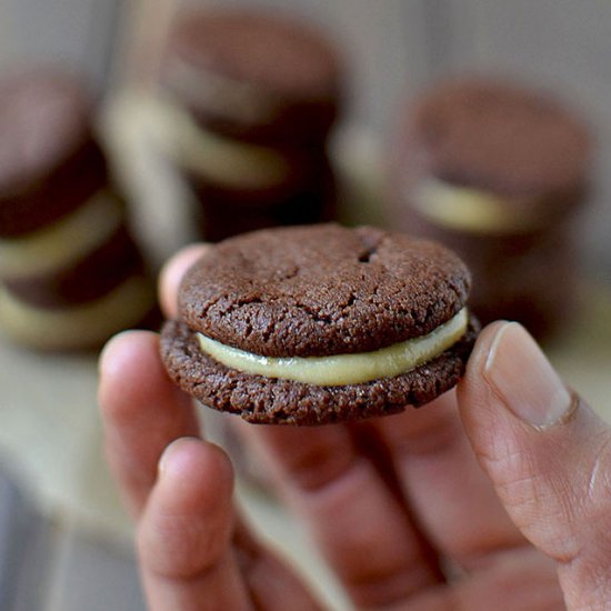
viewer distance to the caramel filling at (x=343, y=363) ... 22 cm
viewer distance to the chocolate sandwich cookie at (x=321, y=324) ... 22 cm
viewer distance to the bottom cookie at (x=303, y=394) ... 22 cm
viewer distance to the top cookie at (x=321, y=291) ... 22 cm
